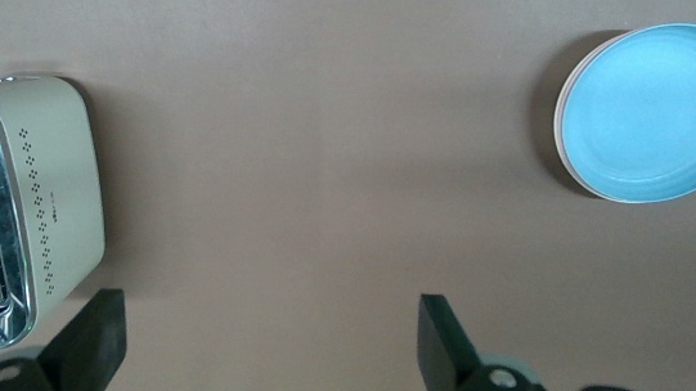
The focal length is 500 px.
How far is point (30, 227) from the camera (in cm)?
46.0
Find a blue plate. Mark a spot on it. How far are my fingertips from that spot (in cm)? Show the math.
Where the fingertips would meet: pixel (272, 321), depth ≈ 16.4 cm
Blue plate: pixel (632, 117), depth ≈ 56.1 cm
Ahead = object depth - fingertip depth = 56.1 - 16.4 = 39.7 cm
Right of the fingertips ≈ 38.3 cm
Down from the fingertips ≈ -7.9 cm
Straight-line distance = sqrt(ahead^2 + right^2 + down^2) = sqrt(39.7^2 + 38.3^2 + (-7.9)^2) = 55.7 cm
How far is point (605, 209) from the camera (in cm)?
59.3
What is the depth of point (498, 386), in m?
0.10
